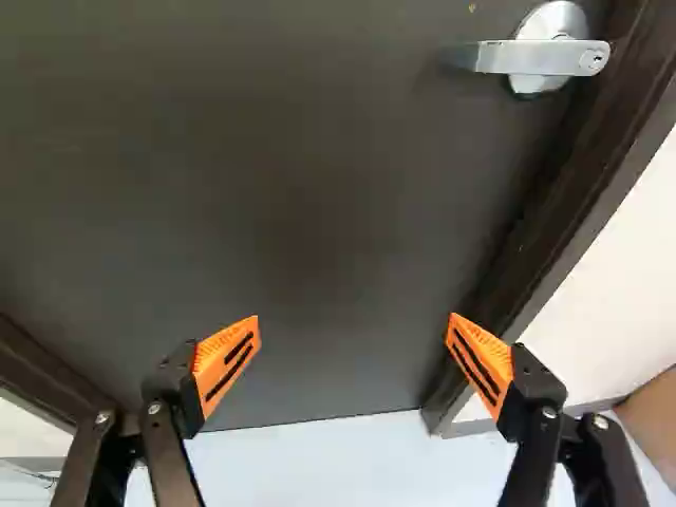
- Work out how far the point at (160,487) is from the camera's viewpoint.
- 0.08 m
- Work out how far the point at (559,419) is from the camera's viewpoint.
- 0.10 m
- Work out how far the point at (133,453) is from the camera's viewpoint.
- 0.10 m
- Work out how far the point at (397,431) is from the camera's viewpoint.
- 0.87 m
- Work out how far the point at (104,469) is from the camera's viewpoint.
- 0.09 m
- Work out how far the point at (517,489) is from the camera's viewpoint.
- 0.08 m
